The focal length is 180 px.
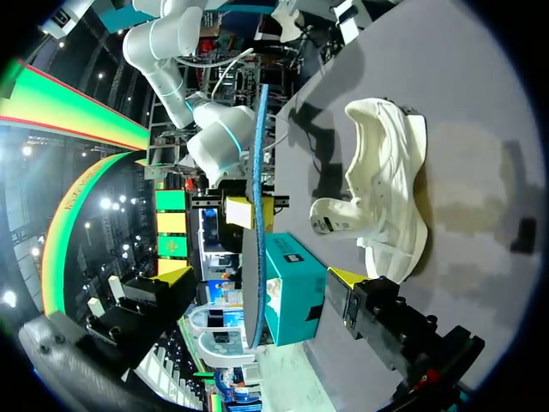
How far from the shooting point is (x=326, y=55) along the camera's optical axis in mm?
1308

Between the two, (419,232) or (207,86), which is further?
(207,86)

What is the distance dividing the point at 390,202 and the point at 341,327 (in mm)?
378

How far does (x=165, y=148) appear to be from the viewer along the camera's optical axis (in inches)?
77.94

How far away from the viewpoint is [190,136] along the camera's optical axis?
211.8 centimetres

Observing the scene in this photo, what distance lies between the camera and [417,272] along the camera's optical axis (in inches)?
7.75

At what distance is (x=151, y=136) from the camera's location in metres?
1.888

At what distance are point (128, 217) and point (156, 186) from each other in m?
1.704

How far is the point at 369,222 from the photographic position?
0.196 m

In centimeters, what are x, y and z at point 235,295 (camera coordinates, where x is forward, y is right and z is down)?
(611.4, -122.5, 336.2)

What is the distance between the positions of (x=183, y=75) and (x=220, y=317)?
648.0 centimetres

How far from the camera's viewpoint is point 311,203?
1.902ft

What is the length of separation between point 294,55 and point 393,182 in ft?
10.532

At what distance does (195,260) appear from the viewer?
21.693 feet

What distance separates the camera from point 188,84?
192.8 cm

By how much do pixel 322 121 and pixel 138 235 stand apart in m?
7.676

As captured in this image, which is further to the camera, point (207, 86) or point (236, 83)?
point (236, 83)

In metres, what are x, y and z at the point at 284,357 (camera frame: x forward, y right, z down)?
(2.767, 0.330, 3.138)

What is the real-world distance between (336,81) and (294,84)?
2.546m

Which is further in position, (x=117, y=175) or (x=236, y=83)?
(x=117, y=175)

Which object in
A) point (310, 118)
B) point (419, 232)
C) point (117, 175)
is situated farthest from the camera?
point (117, 175)

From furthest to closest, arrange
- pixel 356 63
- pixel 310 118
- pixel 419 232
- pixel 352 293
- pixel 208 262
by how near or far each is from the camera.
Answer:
pixel 208 262
pixel 310 118
pixel 356 63
pixel 419 232
pixel 352 293

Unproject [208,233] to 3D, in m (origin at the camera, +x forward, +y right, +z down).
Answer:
(6.369, -2.212, 1.044)
